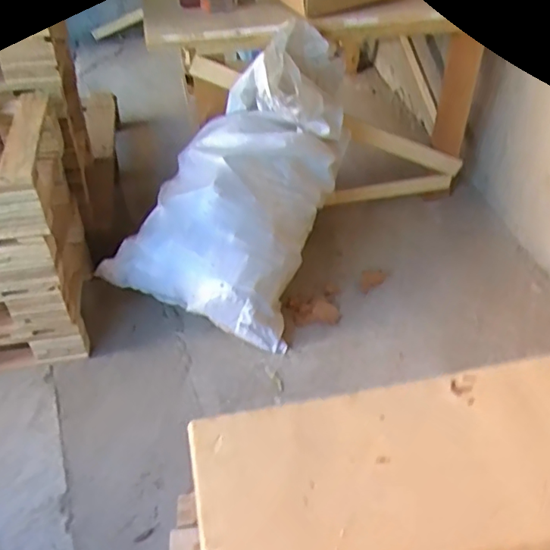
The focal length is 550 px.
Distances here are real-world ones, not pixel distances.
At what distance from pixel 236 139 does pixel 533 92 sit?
0.88 m

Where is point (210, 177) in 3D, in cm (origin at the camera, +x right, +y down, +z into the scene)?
(-16.6, -25.0, 142.6)

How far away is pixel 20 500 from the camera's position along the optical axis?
112.1 centimetres

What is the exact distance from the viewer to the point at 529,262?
1.61 m

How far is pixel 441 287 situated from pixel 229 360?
63.2 centimetres

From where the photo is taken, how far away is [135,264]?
4.880 ft

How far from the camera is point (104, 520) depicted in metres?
1.10

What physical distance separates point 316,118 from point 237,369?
0.70 meters

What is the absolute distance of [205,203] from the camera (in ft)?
4.68

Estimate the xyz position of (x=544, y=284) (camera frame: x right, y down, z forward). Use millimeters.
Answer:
(747, 26, 1539)

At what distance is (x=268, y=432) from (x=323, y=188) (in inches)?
43.45

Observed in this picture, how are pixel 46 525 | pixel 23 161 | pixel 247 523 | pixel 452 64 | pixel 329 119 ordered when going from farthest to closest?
pixel 452 64, pixel 329 119, pixel 23 161, pixel 46 525, pixel 247 523

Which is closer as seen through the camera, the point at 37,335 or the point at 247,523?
the point at 247,523

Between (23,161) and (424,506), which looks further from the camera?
(23,161)

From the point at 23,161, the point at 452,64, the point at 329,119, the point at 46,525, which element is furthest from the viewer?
the point at 452,64

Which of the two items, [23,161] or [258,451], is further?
[23,161]

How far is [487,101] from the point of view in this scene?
67.88 inches

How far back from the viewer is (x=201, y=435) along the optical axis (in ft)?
1.69

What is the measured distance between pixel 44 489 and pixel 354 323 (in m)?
0.84

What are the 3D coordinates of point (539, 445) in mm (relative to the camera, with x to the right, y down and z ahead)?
(243, 157, 511)

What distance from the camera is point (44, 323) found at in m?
1.33

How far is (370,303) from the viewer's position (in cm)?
155.6

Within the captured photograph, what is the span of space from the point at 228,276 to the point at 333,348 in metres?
0.33
